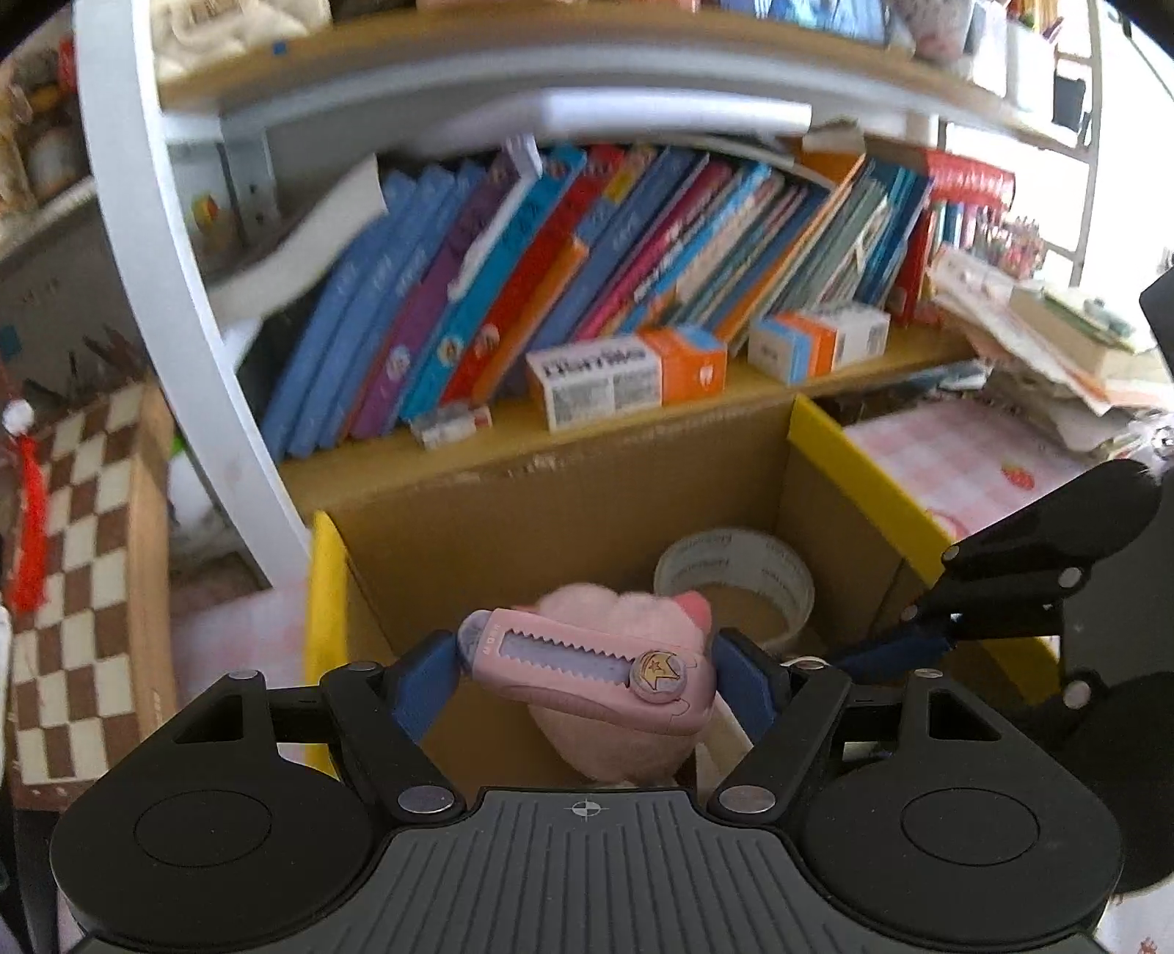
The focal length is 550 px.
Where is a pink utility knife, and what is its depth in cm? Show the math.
Location: (527, 657)
Edge pixels: (574, 714), (593, 630)
Apparent size = sqrt((593 - 574)^2 + (714 - 630)^2) = 86 px
Actual size: about 2.4 cm
Distance from the camera = focal length * actual size / apparent size = 550 * 2.4 / 86 = 15.3 cm
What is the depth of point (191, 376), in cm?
23.7
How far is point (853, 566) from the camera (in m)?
0.239
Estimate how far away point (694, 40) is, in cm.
27.0
